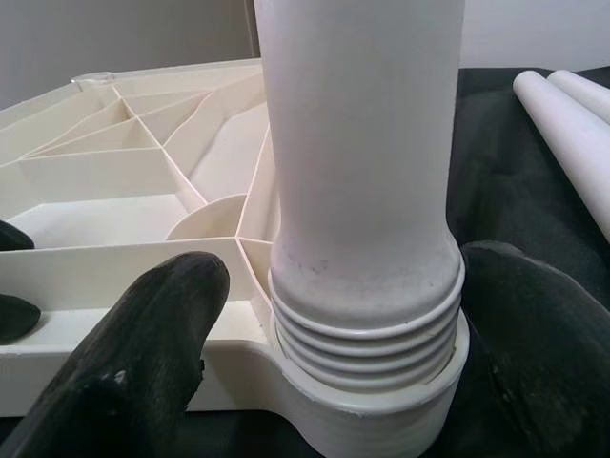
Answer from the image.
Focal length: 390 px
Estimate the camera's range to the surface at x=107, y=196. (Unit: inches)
about 9 in

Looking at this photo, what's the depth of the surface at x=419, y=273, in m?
about 0.07 m

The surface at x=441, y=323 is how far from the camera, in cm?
about 8 cm

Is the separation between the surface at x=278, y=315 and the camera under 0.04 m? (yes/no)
no

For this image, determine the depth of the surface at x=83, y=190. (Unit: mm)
about 233 mm

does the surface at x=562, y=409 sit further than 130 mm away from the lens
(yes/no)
no

